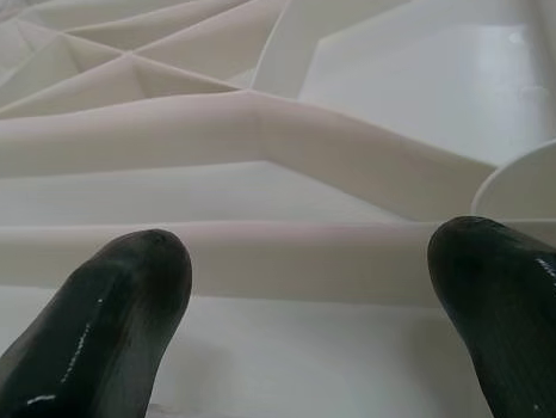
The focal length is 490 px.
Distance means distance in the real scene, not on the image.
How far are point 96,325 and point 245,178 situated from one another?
0.373ft

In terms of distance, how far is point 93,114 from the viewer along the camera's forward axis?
0.185 m

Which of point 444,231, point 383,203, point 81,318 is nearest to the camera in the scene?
point 81,318

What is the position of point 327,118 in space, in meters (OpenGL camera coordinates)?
(0.015, 0.027, -0.146)

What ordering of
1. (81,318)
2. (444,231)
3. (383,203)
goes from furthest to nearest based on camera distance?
(383,203)
(444,231)
(81,318)

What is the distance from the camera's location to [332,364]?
0.114 meters

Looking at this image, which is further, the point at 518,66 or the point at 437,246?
the point at 518,66

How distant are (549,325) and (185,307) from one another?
0.214ft

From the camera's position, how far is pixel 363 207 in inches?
5.77

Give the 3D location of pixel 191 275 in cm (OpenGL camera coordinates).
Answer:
(-1.8, -1.4, -10.2)

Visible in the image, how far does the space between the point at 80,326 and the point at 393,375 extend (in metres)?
0.072

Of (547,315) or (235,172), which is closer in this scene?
(547,315)

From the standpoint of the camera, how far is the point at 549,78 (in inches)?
6.33

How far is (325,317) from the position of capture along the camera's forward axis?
12.3 cm

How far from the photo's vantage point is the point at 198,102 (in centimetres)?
16.7

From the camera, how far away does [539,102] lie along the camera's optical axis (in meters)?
0.154

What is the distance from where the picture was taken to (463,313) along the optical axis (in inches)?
3.45

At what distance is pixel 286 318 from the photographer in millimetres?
126

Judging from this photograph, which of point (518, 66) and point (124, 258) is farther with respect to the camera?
point (518, 66)

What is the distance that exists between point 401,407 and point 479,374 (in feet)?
0.078

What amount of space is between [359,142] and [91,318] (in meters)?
0.099

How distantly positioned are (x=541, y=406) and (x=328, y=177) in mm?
103

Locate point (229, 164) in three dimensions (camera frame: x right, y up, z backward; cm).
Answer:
(-1.8, 1.7, -17.9)
